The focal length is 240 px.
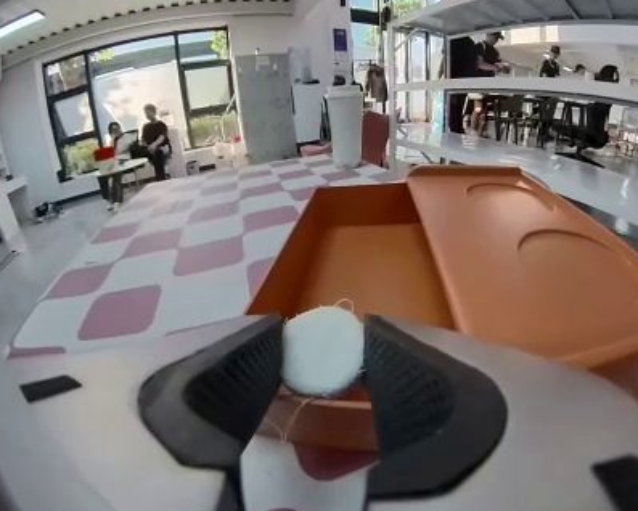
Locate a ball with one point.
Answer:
(325, 351)

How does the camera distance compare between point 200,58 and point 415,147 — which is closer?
point 415,147

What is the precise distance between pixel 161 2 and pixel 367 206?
4.794 meters

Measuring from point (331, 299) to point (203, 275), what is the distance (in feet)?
0.460

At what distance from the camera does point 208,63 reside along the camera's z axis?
3.253 metres

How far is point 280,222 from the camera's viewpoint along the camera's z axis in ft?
1.121

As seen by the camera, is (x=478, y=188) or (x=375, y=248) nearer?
(x=478, y=188)

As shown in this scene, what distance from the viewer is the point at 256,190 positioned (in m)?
0.472

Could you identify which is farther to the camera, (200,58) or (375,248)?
(200,58)

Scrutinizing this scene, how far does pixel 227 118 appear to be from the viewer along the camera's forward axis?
393.3 centimetres

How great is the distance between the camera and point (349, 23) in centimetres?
340.7

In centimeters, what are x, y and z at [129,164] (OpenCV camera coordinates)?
(-166.3, -69.9, 169.0)

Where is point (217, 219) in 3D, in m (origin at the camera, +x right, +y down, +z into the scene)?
(-0.161, -0.053, 0.366)

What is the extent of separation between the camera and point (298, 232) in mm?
217

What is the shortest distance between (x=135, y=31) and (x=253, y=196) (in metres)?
4.962

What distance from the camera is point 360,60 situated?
13.216 feet

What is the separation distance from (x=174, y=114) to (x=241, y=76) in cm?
140.7

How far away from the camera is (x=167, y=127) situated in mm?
3121
